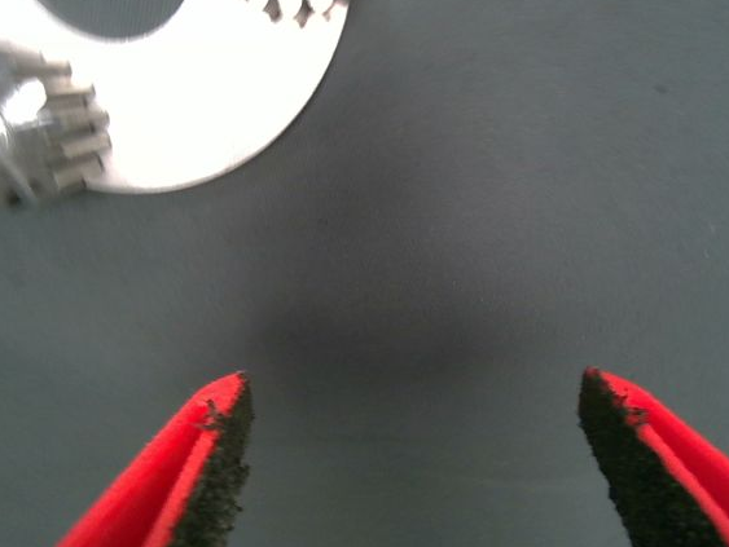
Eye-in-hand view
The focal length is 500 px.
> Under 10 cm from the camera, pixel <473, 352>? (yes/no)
No
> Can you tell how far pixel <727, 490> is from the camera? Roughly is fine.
7 cm
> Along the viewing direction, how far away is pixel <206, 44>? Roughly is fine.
14 cm
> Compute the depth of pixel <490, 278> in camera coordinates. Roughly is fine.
18 cm
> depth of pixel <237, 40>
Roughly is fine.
14 cm
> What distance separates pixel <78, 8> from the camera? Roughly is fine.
14 cm
